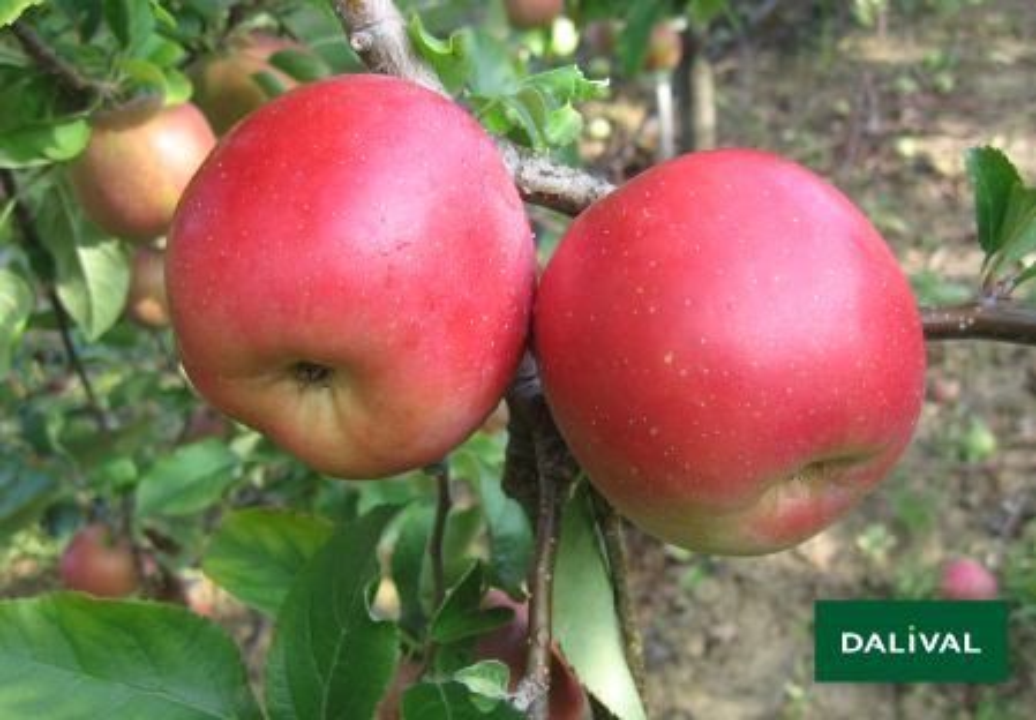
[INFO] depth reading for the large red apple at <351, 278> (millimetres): 189
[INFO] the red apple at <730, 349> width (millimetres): 75
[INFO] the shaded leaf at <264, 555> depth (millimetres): 258
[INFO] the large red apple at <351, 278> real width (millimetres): 74
